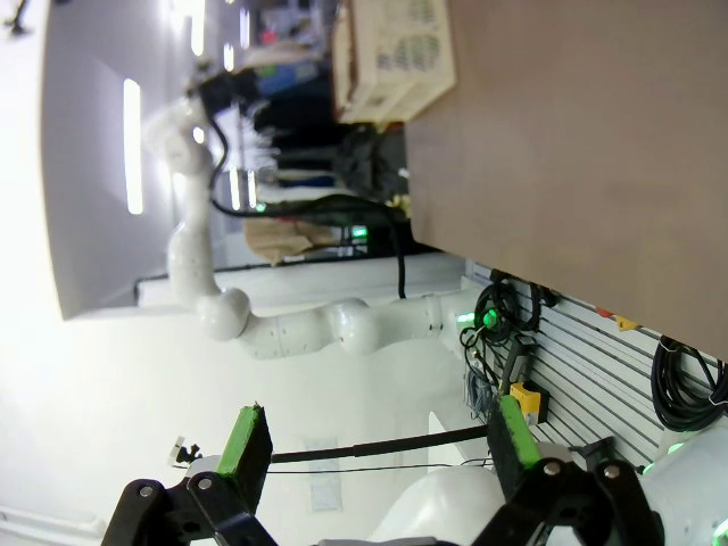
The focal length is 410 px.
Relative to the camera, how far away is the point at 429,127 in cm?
93.4

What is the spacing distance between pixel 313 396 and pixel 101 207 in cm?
166.9

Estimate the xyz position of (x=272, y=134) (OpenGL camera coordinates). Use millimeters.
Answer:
(-422, 644, -1701)

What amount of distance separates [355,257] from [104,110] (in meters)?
1.812

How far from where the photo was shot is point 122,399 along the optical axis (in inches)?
73.60

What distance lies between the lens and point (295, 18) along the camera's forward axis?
2.918 m

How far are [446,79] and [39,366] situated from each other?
8.133 feet

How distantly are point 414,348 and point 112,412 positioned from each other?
165.6 centimetres

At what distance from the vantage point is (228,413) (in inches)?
74.82

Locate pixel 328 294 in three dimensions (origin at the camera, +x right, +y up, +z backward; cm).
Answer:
(-19.0, -5.4, -191.4)

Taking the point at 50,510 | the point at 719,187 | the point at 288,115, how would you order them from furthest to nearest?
1. the point at 50,510
2. the point at 288,115
3. the point at 719,187

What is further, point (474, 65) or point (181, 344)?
point (181, 344)

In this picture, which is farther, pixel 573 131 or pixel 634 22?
pixel 573 131

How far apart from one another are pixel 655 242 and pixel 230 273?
1.843m

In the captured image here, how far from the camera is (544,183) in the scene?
505 millimetres

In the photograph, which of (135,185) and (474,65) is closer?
(474,65)

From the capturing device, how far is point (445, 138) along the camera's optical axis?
0.845 metres

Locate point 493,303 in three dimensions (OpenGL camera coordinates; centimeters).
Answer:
(28.2, -4.7, -91.4)

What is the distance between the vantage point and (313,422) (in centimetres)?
192.4

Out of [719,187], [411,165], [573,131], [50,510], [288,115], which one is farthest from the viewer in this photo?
[50,510]

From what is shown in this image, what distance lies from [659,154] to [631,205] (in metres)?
0.064

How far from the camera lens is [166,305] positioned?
190.4 centimetres

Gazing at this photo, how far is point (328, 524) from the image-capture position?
79.83 inches
